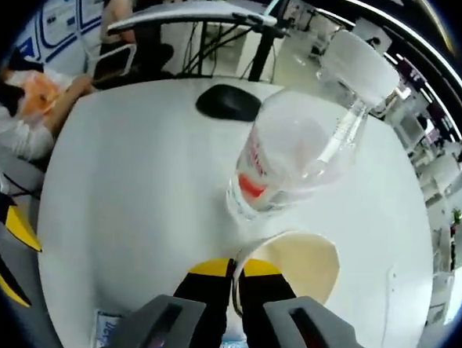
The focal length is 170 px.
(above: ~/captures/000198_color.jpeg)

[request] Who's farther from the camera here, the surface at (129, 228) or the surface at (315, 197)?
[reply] surface at (315, 197)
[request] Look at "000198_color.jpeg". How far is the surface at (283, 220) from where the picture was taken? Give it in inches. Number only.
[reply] 7.3
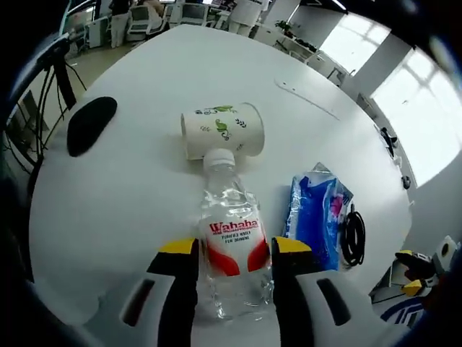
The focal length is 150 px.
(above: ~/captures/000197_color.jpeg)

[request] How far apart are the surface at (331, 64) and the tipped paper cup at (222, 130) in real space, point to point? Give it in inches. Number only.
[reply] 158.2
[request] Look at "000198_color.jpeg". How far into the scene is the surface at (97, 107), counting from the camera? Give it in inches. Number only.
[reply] 8.3
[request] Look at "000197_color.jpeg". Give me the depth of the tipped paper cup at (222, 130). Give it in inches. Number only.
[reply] 5.7
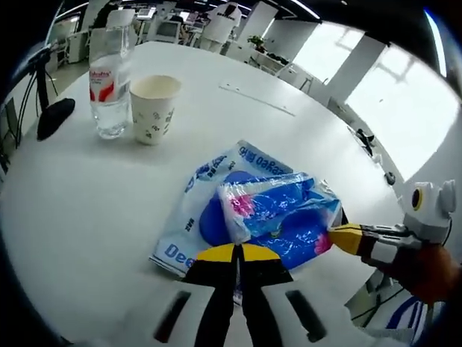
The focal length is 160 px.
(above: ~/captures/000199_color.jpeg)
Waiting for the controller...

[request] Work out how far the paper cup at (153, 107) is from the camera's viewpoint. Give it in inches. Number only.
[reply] 5.9
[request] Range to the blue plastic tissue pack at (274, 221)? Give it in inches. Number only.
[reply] 5.5
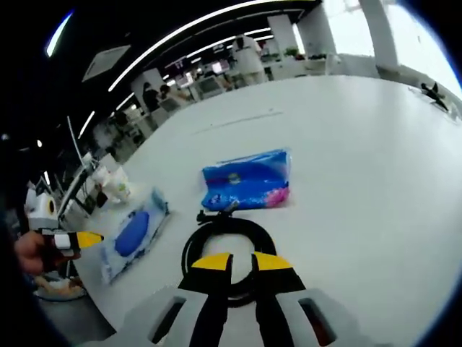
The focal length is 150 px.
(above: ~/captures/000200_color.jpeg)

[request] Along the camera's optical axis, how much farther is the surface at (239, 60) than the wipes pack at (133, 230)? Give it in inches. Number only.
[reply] 72.7
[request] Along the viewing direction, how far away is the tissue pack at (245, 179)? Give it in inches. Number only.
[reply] 8.9
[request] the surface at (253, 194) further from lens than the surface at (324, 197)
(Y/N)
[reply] Y.
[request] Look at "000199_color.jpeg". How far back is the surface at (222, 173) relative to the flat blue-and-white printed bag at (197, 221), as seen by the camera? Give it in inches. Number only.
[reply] 2.2
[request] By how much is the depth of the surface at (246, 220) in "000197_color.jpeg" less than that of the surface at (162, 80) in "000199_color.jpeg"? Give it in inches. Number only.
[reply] 2.6
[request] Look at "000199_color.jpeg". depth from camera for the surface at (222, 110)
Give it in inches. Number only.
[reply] 13.0
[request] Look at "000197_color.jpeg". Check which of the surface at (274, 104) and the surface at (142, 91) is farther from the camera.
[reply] surface at (274, 104)
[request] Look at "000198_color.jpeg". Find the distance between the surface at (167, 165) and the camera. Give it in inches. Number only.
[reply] 7.4
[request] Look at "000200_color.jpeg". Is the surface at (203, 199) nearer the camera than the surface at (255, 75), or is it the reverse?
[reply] surface at (203, 199)
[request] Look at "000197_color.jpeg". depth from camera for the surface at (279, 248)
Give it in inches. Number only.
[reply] 3.5
